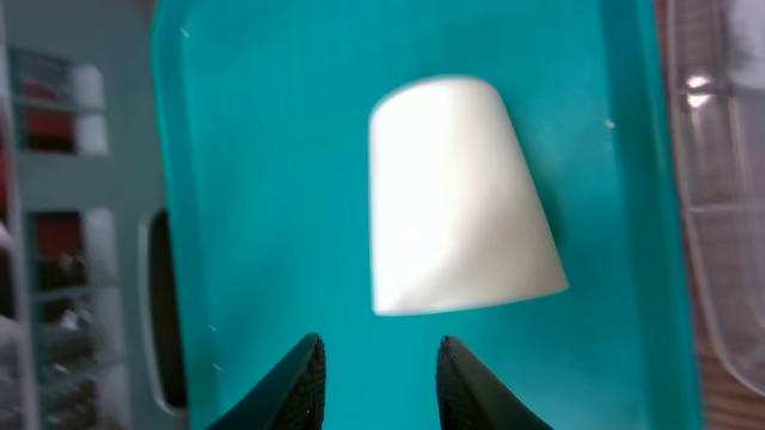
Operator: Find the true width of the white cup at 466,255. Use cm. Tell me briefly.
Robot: Approximately 6.8 centimetres.
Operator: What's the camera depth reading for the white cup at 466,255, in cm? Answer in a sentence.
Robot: The depth is 14.3 centimetres.
